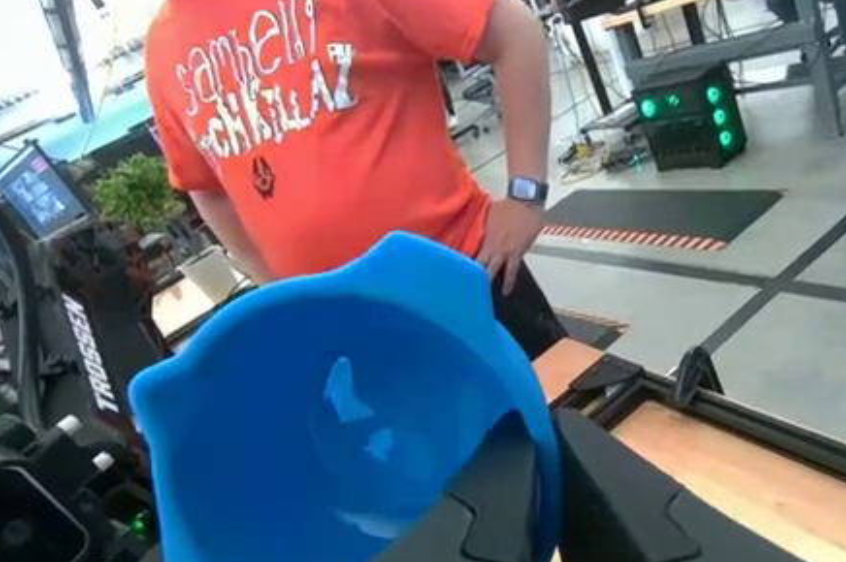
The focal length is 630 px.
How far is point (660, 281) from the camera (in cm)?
231.1
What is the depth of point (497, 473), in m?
0.078
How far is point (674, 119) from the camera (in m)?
3.133
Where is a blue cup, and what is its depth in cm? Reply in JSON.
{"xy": [326, 404], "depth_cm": 12.8}
